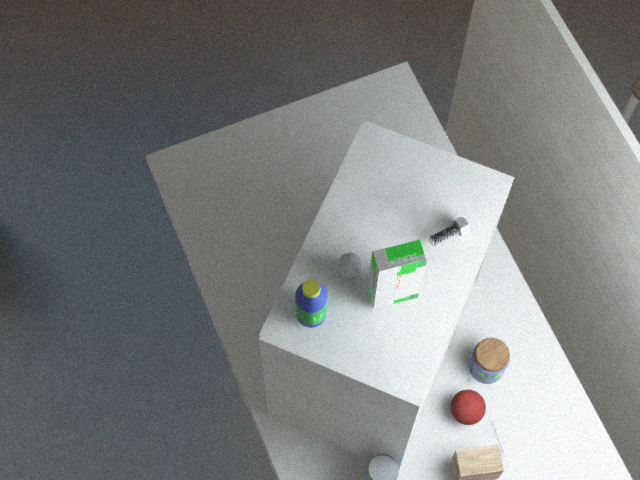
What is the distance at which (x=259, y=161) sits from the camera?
270.9 cm

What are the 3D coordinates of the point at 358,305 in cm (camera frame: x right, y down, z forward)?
(6.9, 11.7, 201.0)

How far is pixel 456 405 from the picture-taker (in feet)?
7.88

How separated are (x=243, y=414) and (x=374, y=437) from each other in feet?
4.07

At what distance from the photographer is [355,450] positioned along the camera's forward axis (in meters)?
2.39

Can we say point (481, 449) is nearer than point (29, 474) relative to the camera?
Yes

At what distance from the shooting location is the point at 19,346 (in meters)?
3.50

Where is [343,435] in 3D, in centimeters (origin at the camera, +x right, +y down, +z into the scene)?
(4.9, 40.5, 232.2)

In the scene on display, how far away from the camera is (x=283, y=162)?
2708 millimetres

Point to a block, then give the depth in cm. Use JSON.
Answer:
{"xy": [478, 463], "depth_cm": 233.1}

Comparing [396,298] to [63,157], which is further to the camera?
[63,157]

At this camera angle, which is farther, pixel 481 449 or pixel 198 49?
pixel 198 49

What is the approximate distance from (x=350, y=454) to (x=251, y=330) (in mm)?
358

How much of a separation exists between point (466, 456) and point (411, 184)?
614 millimetres

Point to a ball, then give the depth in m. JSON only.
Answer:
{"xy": [350, 264], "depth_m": 1.996}

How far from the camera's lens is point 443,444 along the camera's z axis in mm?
2429

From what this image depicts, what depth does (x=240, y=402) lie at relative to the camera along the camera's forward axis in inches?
135.22

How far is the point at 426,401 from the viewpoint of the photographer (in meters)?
2.45

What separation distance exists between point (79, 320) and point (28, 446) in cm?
41.9
